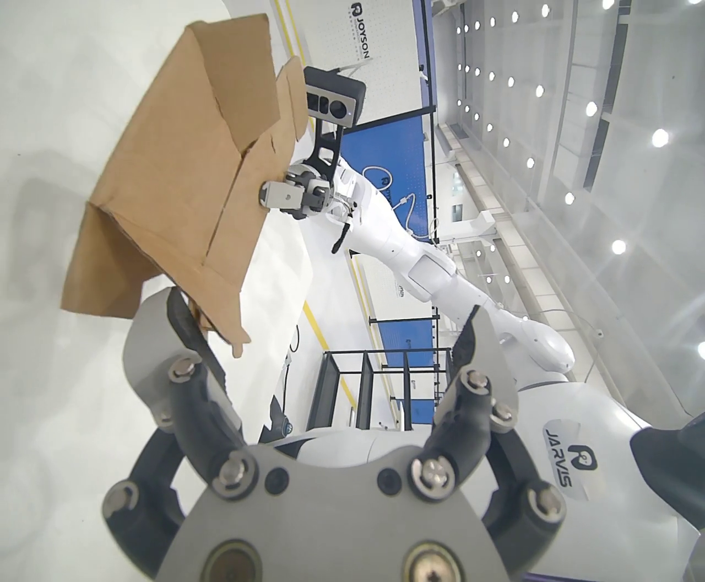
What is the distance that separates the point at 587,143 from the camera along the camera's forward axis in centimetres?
323.1

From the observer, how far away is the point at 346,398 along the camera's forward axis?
285.5cm

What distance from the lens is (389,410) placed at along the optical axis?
4320 millimetres

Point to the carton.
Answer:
(181, 182)

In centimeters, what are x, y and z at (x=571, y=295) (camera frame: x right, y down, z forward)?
(356.6, -0.5, 384.2)

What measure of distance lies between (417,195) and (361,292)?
5.142 feet

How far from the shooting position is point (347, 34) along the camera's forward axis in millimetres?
2162

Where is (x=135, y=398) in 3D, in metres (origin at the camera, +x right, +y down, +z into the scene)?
(-0.199, 0.102, 0.251)

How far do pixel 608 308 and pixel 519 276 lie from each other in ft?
5.064

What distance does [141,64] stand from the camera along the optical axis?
264 millimetres

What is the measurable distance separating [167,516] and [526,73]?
6.203 meters

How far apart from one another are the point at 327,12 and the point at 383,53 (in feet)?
1.903

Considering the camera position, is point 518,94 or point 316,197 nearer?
point 316,197

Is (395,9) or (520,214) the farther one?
(520,214)

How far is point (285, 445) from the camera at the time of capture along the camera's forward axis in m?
0.733

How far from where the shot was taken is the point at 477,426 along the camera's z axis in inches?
2.74

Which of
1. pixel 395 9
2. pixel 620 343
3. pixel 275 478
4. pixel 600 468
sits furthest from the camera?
pixel 620 343

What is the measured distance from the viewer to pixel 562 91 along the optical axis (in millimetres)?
3403
